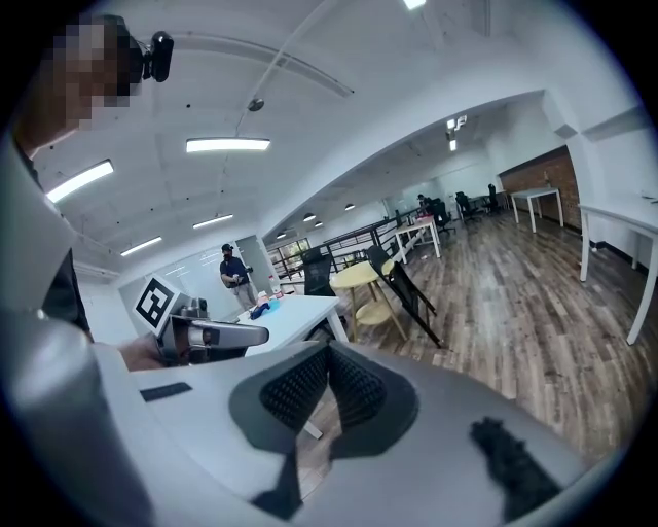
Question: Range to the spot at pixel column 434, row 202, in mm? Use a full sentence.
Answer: The distance from the camera to the spot at pixel column 434, row 202 is 3967 mm.

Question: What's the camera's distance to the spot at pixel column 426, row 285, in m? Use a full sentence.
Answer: The distance from the camera to the spot at pixel column 426, row 285 is 1.985 m.

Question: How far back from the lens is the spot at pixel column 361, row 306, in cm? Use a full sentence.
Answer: Along the camera's viewing axis, the spot at pixel column 361, row 306 is 221.8 cm out.

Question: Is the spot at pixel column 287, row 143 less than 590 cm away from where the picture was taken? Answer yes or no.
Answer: Yes

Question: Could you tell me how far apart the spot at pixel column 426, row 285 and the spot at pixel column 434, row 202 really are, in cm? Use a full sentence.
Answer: Taking depth into account, the spot at pixel column 426, row 285 and the spot at pixel column 434, row 202 are 338.6 cm apart.

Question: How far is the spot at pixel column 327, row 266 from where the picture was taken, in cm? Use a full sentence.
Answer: The distance between the lens and the spot at pixel column 327, row 266 is 198.4 cm.

